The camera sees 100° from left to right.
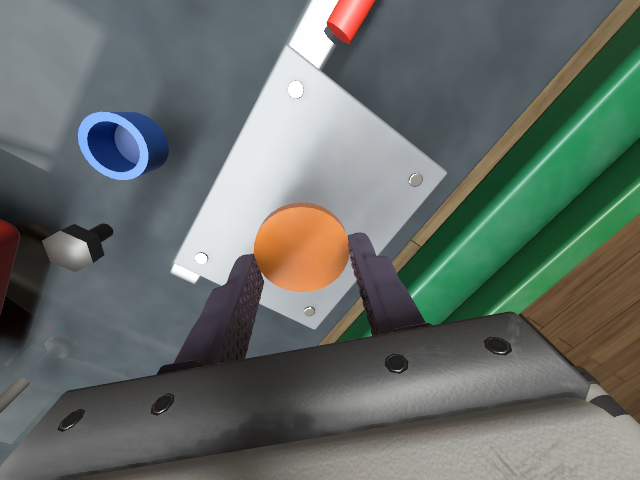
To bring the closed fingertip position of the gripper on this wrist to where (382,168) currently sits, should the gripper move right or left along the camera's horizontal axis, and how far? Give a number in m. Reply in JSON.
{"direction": "right", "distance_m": 0.054}

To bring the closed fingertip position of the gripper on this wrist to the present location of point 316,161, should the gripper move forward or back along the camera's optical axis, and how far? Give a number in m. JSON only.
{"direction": "forward", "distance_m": 0.039}

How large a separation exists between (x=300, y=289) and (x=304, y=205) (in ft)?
0.164

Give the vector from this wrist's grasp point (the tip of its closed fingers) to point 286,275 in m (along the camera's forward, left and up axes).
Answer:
(0.000, 0.010, -0.009)

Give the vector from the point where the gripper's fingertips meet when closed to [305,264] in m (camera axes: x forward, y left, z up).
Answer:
(-0.002, -0.001, -0.003)

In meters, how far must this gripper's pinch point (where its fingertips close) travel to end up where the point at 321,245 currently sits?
0.014

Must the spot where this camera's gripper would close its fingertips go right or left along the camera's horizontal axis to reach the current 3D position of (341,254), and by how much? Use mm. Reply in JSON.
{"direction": "right", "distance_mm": 21}

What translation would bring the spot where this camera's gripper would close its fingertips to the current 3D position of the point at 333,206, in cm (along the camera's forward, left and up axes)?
(5.4, -1.9, 3.6)

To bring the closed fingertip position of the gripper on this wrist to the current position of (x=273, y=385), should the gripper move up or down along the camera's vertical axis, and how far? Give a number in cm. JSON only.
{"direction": "down", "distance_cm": 2.0}

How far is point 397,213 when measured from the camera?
0.693ft

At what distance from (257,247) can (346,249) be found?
0.157ft

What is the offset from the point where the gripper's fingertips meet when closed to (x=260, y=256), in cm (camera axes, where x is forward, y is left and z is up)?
(-0.5, 2.4, 0.2)

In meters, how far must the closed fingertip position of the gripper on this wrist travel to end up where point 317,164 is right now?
0.076

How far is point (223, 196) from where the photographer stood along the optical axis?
0.651 feet

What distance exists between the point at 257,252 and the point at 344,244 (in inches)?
1.86

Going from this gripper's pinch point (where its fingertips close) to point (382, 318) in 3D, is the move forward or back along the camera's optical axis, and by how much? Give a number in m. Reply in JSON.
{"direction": "back", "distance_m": 0.066}

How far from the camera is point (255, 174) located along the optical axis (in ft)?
0.633

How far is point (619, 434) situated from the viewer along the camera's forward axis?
1.50 inches

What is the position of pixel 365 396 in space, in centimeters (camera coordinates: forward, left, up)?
(5.1, -0.9, -2.9)

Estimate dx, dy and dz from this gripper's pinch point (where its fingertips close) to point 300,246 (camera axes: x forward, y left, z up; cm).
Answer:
(-0.7, 0.2, 0.7)
